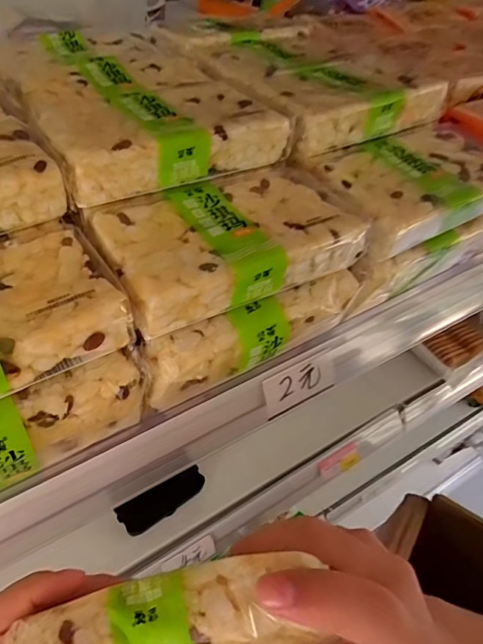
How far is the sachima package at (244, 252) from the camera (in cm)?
28.3
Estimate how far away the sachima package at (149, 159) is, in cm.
31.4
